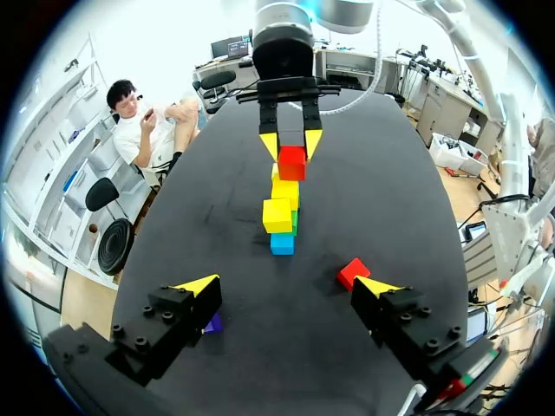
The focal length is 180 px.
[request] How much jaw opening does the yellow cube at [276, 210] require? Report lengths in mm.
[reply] 31 mm.
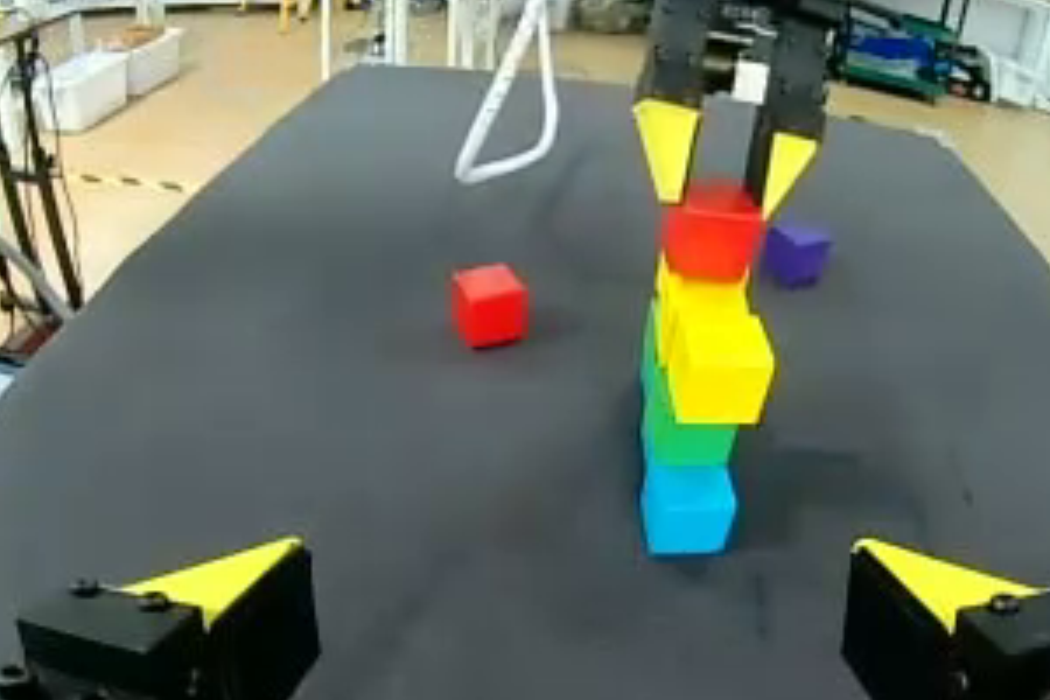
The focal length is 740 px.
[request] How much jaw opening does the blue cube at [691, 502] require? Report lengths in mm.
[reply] 35 mm.
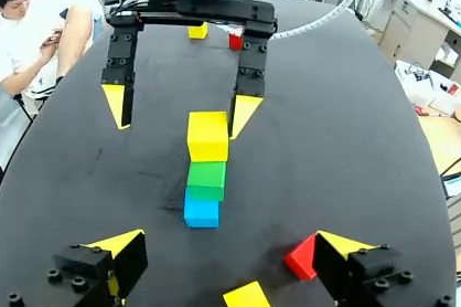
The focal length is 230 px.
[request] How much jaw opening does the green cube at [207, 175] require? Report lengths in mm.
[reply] 30 mm.
